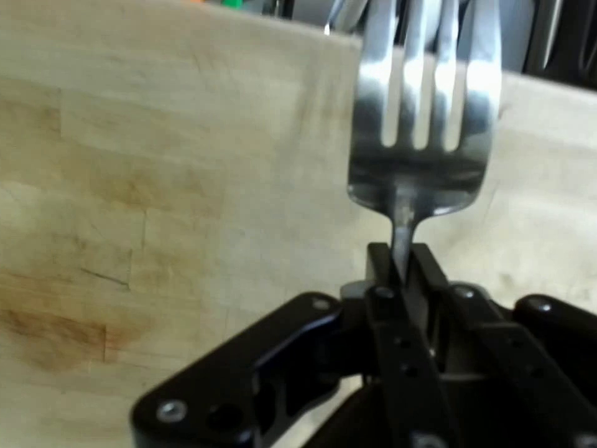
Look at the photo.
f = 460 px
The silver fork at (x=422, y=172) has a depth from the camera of 13.6 cm.
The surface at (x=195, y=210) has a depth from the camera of 22.1 cm.
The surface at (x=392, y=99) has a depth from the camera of 13.1 cm.
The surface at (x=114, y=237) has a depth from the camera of 22.6 cm.
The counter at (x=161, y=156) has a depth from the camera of 21.1 cm.
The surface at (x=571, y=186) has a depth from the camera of 21.6 cm.
